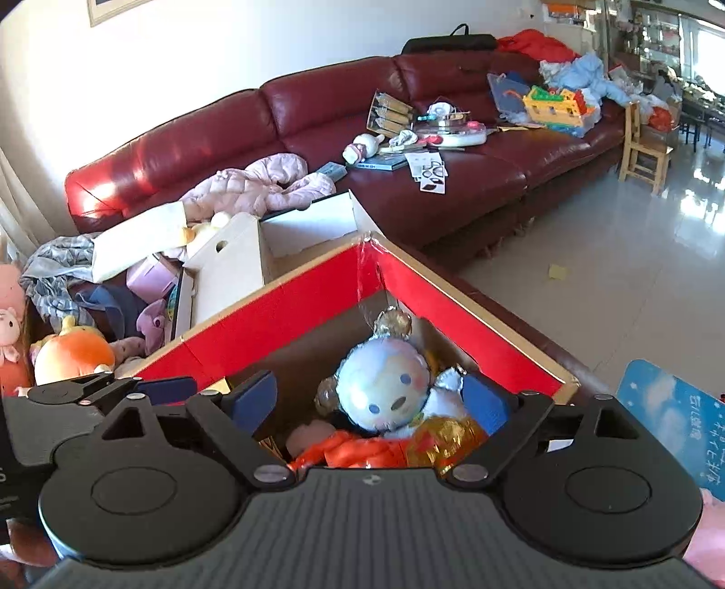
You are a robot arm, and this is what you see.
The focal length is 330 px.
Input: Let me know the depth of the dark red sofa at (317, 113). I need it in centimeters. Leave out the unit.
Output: 132.5
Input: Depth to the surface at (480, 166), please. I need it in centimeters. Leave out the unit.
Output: 120.8
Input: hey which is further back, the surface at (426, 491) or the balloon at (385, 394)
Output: balloon at (385, 394)
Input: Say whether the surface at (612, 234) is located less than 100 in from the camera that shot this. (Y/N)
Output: Y
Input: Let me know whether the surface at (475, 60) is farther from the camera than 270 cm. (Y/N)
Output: N
